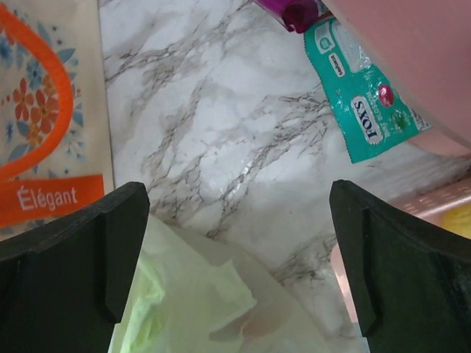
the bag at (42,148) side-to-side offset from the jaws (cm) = left: 17.2
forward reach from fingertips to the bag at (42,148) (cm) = 10.5
